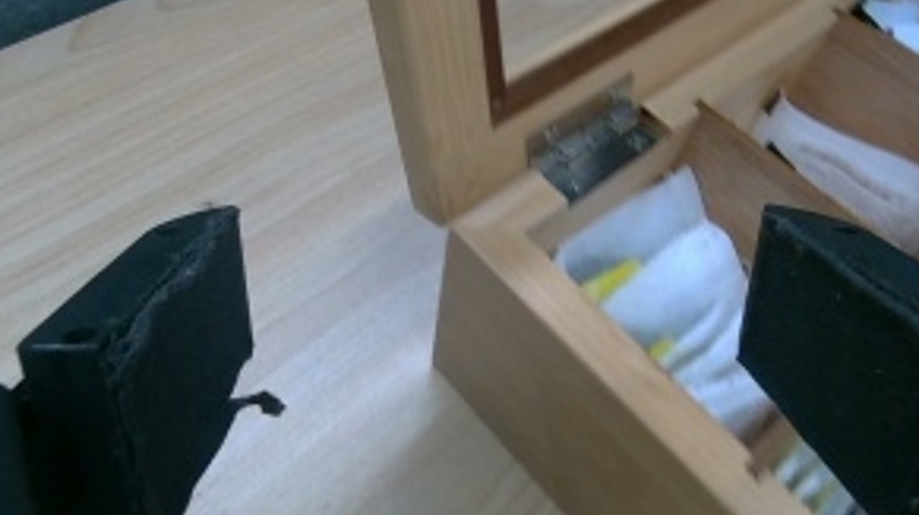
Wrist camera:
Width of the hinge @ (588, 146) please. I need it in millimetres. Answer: About 18 mm.
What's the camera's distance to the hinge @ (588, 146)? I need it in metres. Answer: About 0.174 m.
